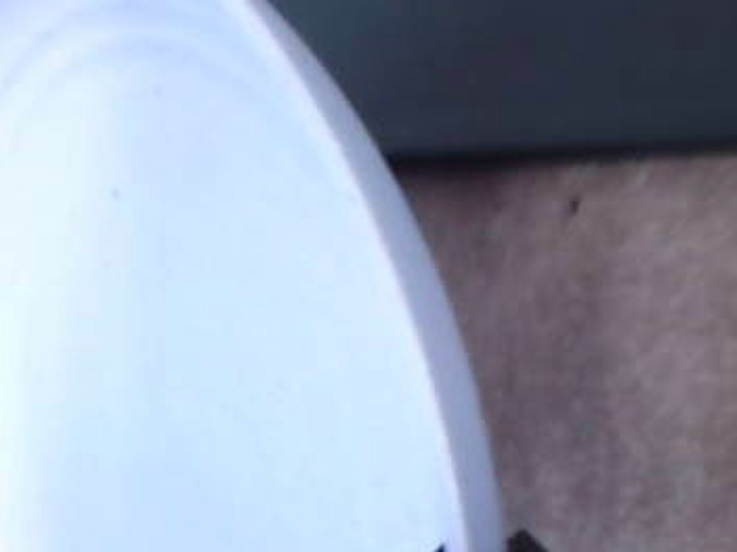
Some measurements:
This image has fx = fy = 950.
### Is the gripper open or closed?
Can't tell from this view

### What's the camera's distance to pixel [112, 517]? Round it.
8 in.

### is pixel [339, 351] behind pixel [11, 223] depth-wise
No.

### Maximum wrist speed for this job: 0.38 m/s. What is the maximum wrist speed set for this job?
The maximum wrist speed is 0.38 m/s.

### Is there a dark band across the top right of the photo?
Yes

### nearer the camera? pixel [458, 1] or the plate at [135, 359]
The plate at [135, 359].

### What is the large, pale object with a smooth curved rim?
A plate or shallow bowl

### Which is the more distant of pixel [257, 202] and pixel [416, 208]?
Pixel [416, 208].

